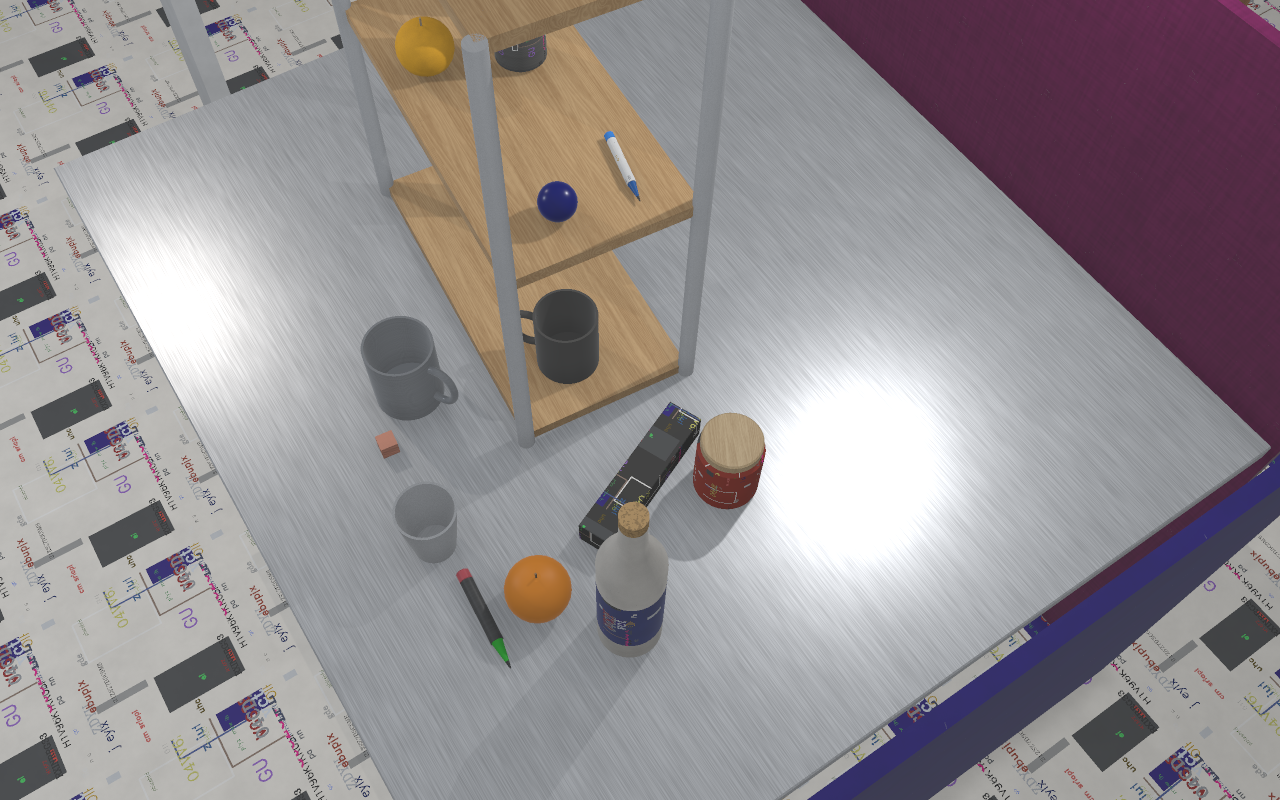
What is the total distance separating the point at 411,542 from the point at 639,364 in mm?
387

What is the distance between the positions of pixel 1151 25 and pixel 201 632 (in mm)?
1826

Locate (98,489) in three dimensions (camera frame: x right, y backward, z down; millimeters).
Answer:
(-1063, -2293, 176)

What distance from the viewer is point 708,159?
3.876 ft

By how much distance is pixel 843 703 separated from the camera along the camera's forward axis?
4.331 feet

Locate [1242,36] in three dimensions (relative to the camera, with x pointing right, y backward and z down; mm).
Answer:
(648, -1255, -391)

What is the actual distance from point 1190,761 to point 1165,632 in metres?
0.238

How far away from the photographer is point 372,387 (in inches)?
58.05

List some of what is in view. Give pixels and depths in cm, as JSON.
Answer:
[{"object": "marker", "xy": [482, 613], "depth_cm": 134.9}, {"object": "cup", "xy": [427, 519], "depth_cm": 140.5}]

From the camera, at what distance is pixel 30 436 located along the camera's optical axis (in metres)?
2.350

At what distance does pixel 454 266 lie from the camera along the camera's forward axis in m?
1.603

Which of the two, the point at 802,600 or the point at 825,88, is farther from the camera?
the point at 825,88

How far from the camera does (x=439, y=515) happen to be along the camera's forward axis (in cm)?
140.0

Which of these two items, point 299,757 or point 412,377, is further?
point 299,757

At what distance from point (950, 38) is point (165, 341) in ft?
3.799

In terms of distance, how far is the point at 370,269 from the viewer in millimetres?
1618

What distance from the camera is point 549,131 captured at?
1305 mm

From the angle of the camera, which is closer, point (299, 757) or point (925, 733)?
point (925, 733)
